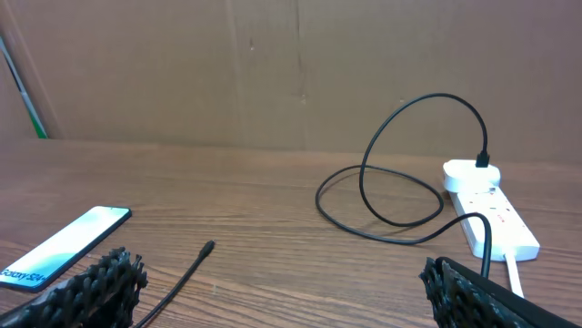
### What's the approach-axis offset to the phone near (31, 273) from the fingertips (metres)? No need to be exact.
About 0.19 m

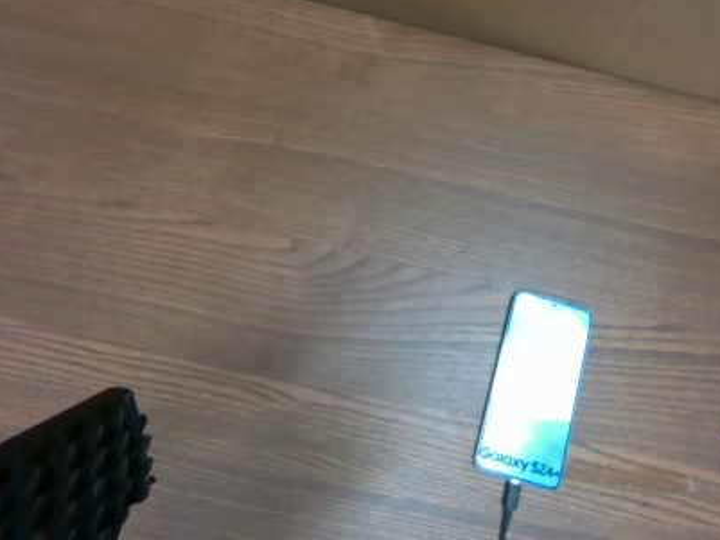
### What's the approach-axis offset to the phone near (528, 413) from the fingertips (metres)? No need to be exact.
About 0.31 m

